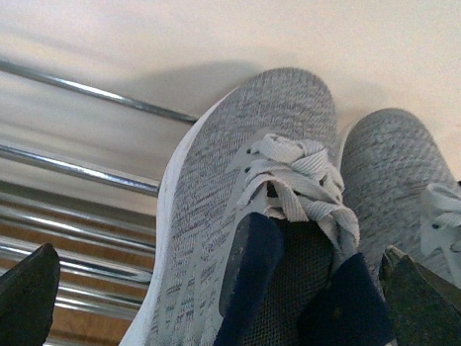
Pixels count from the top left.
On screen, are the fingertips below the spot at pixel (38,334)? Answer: No
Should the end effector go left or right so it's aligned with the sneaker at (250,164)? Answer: Right
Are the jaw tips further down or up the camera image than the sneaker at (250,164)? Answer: Down
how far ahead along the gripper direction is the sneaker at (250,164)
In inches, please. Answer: 3.2 in
